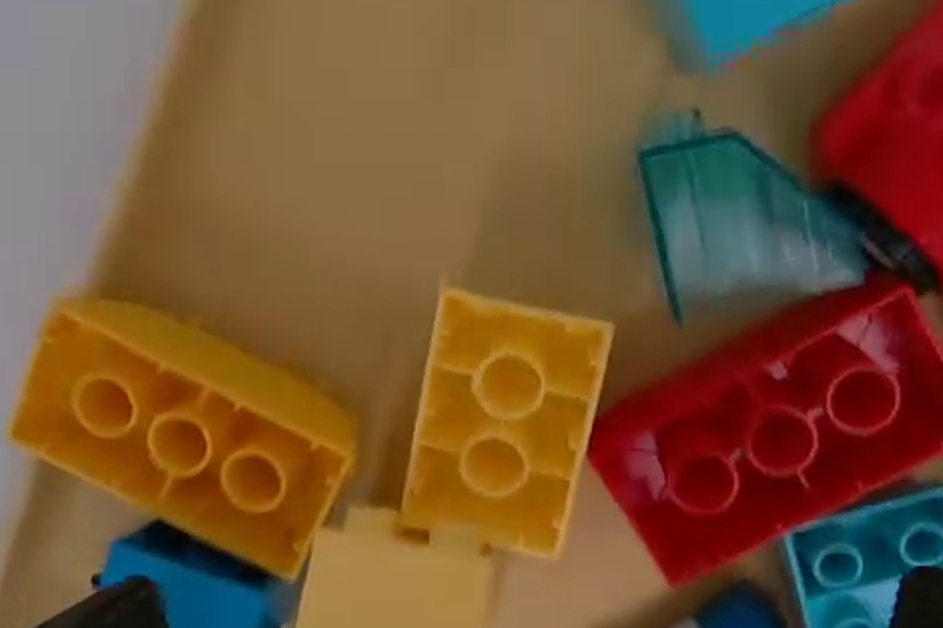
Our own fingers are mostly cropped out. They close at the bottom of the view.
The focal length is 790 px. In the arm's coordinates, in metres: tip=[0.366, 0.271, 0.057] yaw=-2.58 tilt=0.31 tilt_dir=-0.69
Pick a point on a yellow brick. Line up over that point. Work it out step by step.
Yellow brick: pixel (506, 426)
Spot straight below the gripper: (561, 454)
Error right in the picture ≈ -0.011 m
Error up in the picture ≈ 0.006 m
Picture right, in the arm's axes = (cos(yaw), sin(yaw)) = (cos(-2.58), sin(-2.58)) = (-0.846, -0.533)
Picture up, in the arm's axes = (-sin(yaw), cos(yaw)) = (0.533, -0.846)
Move = error right × picture right + error up × picture up = -0.011 × (-0.846, -0.533) + 0.006 × (0.533, -0.846) = (0.013, 0.001) m
Target = tip + move = (0.366, 0.271) + (0.013, 0.001) = (0.379, 0.272) m
Length of the move = √(0.013² + 0.001²) = 0.013 m
Lined up already (within 0.02 m)? 0.013 < 0.02, so yes
